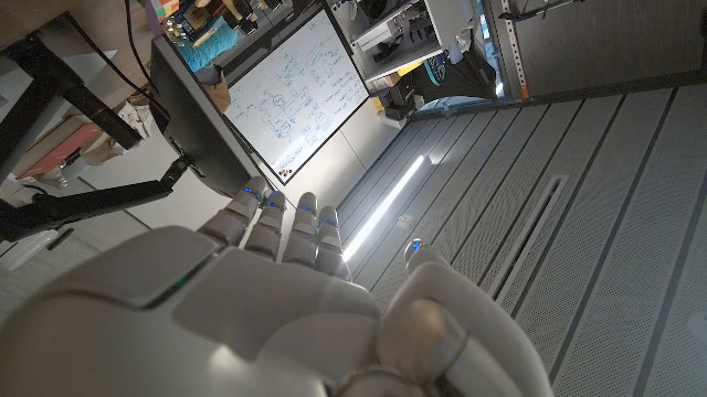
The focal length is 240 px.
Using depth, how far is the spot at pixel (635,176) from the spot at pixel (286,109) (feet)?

Around 6.9 feet, point to point.

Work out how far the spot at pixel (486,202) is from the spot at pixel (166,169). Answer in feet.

Straight line: 7.3 feet.

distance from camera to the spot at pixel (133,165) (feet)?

Close to 5.5 feet.

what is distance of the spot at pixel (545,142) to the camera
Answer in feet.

Estimated at 5.2 feet.

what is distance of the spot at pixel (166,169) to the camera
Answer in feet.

The depth is 5.8 feet.

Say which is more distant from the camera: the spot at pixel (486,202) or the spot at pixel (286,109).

The spot at pixel (286,109) is more distant.

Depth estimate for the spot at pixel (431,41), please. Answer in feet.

It's about 5.9 feet away.

